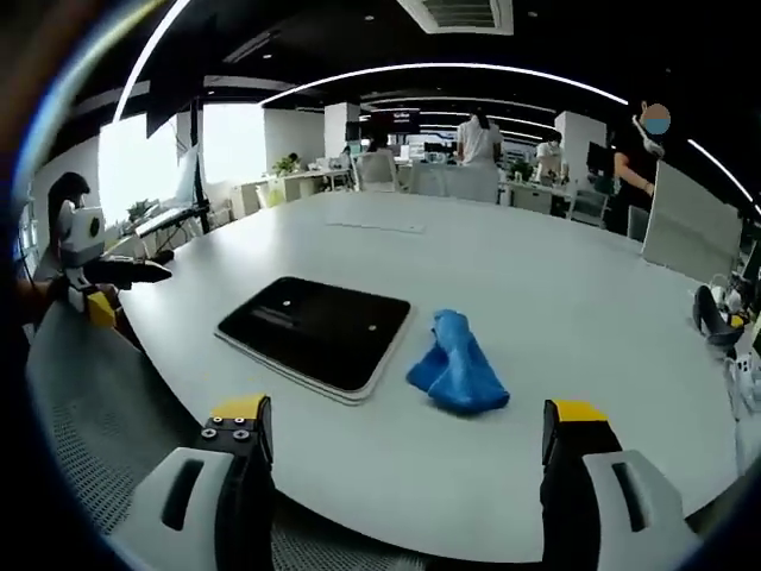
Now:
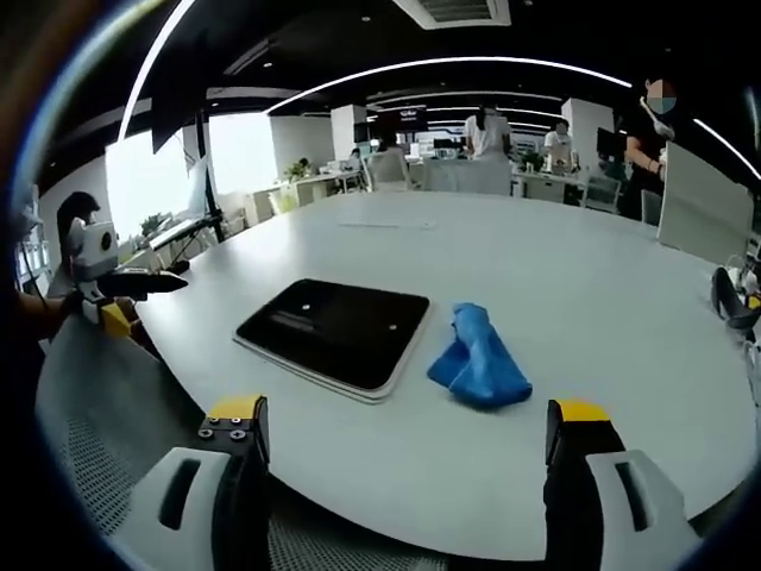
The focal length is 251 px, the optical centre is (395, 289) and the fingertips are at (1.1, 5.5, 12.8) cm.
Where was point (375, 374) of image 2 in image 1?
[354, 375]
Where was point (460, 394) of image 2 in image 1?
[439, 399]
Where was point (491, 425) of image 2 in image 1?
[471, 430]
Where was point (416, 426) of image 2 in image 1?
[395, 429]
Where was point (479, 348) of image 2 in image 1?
[458, 354]
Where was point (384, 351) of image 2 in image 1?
[364, 353]
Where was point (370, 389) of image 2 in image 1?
[349, 390]
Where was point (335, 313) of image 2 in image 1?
[316, 312]
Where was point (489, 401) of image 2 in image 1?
[468, 407]
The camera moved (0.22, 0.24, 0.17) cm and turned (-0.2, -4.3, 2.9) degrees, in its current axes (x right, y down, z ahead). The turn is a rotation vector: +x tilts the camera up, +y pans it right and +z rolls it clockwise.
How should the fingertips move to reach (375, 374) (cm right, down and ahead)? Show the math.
Match in image 1: (354, 375)
Lens distortion: small
Without the rotation = (354, 375) rotated by (0.2, 4.3, -2.9) degrees = (377, 375)
Parallax in x = 377 - 375 = 2 px, too small to triangulate
Depth by eye: about 22.0 cm
Right of the camera: about -1.9 cm
Down from the camera: about 7.7 cm
From the fingertips = (right, down, depth) - fingertips = (-1.9, 7.7, 22.0) - (1.1, 5.5, 12.8) = (-3.0, 2.2, 9.2) cm
If I closed now, would that point be between the fingertips? no
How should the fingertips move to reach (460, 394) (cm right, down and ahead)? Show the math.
Match in image 1: (439, 399)
Lens distortion: small
Without the rotation = (439, 399) rotated by (0.2, 4.3, -2.9) degrees = (464, 397)
Parallax in x = 464 - 460 = 4 px, too small to triangulate
Depth by eye: about 18.7 cm
Right of the camera: about 5.3 cm
Down from the camera: about 8.5 cm
From the fingertips = (right, down, depth) - fingertips = (5.3, 8.5, 18.7) - (1.1, 5.5, 12.8) = (4.2, 3.0, 5.9) cm
If I closed now, would that point be between the fingertips? no
